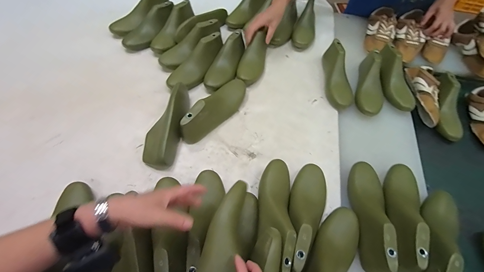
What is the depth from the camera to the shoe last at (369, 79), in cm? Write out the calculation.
Opposite edges: (369, 52), (369, 115)
True span across the line of sight ≈ 19.7 cm
Apparent span = 115 - 52 = 63 px
Focal length ≈ 240 px
Distance = focal length × true span / apparent span = 240 × 19.7 / 63 = 75.0 cm
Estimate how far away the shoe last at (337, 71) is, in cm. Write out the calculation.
Opposite edges: (333, 39), (346, 107)
True span across the line of sight ≈ 21.7 cm
Apparent span = √((346 - 333)² + (107 - 39)²) = 69 px
Distance = focal length × true span / apparent span = 240 × 21.7 / 69 = 75.5 cm
